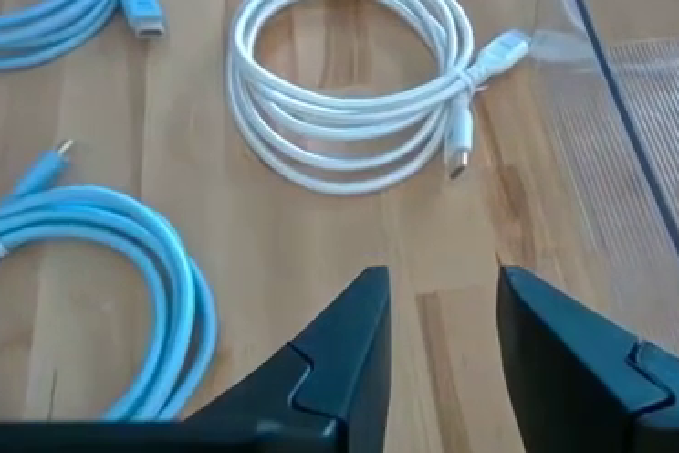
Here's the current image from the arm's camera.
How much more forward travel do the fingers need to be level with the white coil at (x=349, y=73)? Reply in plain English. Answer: For the fingertips to be even with the white coil at (x=349, y=73), the arm must advance 10.0 inches.
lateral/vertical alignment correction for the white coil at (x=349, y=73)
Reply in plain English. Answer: Relative to where the gripper currently aims, the white coil at (x=349, y=73) lies 1.6 inches left and 0.0 inches up.
